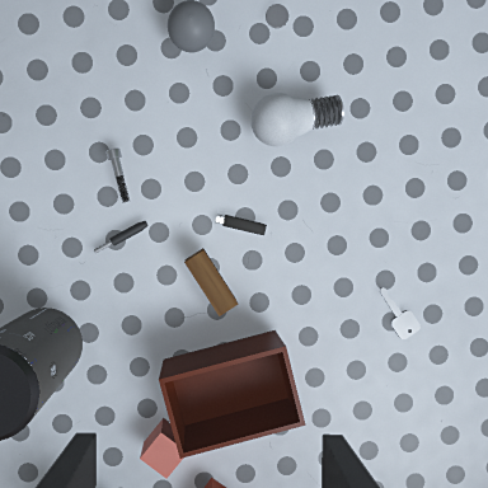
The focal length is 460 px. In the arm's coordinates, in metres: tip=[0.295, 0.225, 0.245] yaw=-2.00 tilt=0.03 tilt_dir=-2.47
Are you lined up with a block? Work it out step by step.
Block: pixel (211, 282)
Going straight down, the gripper lands at: (202, 304)
Error right in the picture ≈ 0.008 m
Error up in the picture ≈ 0.024 m
Picture right, in the arm's axes = (cos(yaw), sin(yaw)) = (cos(-2.00), sin(-2.00)) = (-0.416, -0.909)
Picture up, in the arm's axes = (-sin(yaw), cos(yaw)) = (0.909, -0.416)
Move = error right * picture right + error up * picture up = 0.008 * (-0.416, -0.909) + 0.024 * (0.909, -0.416) = (0.018, -0.017) m
New position = tip + move = (0.295, 0.225) + (0.018, -0.017) = (0.313, 0.208) m
Length of the move = sqrt(0.018^2 + (-0.017)^2) = 0.025 m
Lined up (within 0.02 m)? 0.025 >= 0.02, so no
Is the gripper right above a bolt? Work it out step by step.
Bolt: pixel (118, 172)
Going straight down, the gripper lands at: (202, 304)
Error right in the picture ≈ -0.074 m
Error up in the picture ≈ 0.118 m
Picture right, in the arm's axes = (cos(yaw), sin(yaw)) = (cos(-2.00), sin(-2.00)) = (-0.416, -0.909)
Picture up, in the arm's axes = (-sin(yaw), cos(yaw)) = (0.909, -0.416)
Move = error right * picture right + error up * picture up = -0.074 * (-0.416, -0.909) + 0.118 * (0.909, -0.416) = (0.138, 0.018) m
New position = tip + move = (0.295, 0.225) + (0.138, 0.018) = (0.433, 0.243) m
Length of the move = sqrt(0.138^2 + 0.018^2) = 0.139 m
Lined up (within 0.02 m)? 0.139 >= 0.02, so no
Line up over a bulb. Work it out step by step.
Bulb: pixel (292, 117)
Going straight down, the gripper lands at: (202, 304)
Error right in the picture ≈ 0.071 m
Error up in the picture ≈ 0.160 m
Picture right, in the arm's axes = (cos(yaw), sin(yaw)) = (cos(-2.00), sin(-2.00)) = (-0.416, -0.909)
Picture up, in the arm's axes = (-sin(yaw), cos(yaw)) = (0.909, -0.416)
Move = error right * picture right + error up * picture up = 0.071 * (-0.416, -0.909) + 0.160 * (0.909, -0.416) = (0.116, -0.131) m
New position = tip + move = (0.295, 0.225) + (0.116, -0.131) = (0.411, 0.094) m
Length of the move = sqrt(0.116^2 + (-0.131)^2) = 0.175 m
Already lined up (within 0.02 m)? 0.175 >= 0.02, so no
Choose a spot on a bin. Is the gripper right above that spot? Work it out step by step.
Bin: pixel (230, 393)
Going straight down, the gripper lands at: (202, 304)
Error right in the picture ≈ 0.027 m
Error up in the picture ≈ -0.082 m
Picture right, in the arm's axes = (cos(yaw), sin(yaw)) = (cos(-2.00), sin(-2.00)) = (-0.416, -0.909)
Picture up, in the arm's axes = (-sin(yaw), cos(yaw)) = (0.909, -0.416)
Move = error right * picture right + error up * picture up = 0.027 * (-0.416, -0.909) + (-0.082) * (0.909, -0.416) = (-0.086, 0.010) m
New position = tip + move = (0.295, 0.225) + (-0.086, 0.010) = (0.209, 0.235) m
Length of the move = sqrt((-0.086)^2 + 0.010^2) = 0.087 m
Lined up (within 0.02 m)? 0.087 >= 0.02, so no
